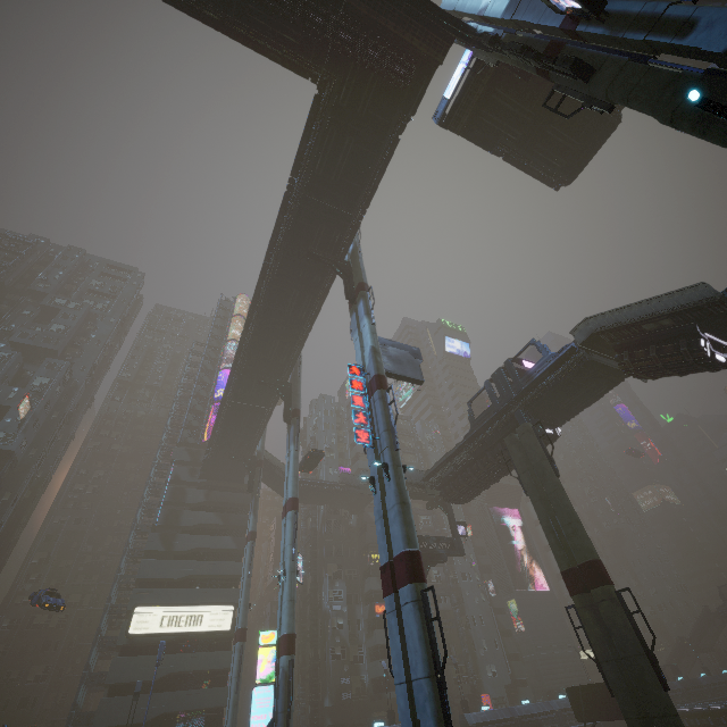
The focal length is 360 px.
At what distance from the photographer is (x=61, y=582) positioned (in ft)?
199

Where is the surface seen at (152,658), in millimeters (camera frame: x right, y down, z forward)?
(-21630, 30258, 37312)

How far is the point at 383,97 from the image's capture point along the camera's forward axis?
2169 cm

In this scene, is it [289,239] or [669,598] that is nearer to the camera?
[289,239]

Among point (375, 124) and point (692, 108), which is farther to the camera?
point (375, 124)

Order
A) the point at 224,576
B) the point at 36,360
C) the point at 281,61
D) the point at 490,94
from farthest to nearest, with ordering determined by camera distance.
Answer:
the point at 36,360 → the point at 224,576 → the point at 490,94 → the point at 281,61

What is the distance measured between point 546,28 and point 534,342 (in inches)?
682

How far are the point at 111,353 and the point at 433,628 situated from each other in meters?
75.8

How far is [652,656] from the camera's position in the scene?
1483 centimetres

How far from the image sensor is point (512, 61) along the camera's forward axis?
15.0 meters

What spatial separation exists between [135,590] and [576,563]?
44.7m

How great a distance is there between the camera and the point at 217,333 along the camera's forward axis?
71125 millimetres

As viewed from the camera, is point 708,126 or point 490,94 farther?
point 490,94

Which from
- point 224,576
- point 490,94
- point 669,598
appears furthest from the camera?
point 669,598

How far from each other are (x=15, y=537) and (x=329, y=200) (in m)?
56.6

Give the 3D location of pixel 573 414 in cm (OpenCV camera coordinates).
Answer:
(1532, 370, 2658)

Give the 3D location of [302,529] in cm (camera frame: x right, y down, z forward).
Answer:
(-1039, 2846, 6216)

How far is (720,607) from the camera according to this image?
5731cm

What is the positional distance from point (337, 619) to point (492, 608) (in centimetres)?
2944

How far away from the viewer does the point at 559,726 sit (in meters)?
39.1

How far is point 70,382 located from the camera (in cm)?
5522

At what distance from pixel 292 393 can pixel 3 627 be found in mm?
58764

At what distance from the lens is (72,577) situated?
194 feet
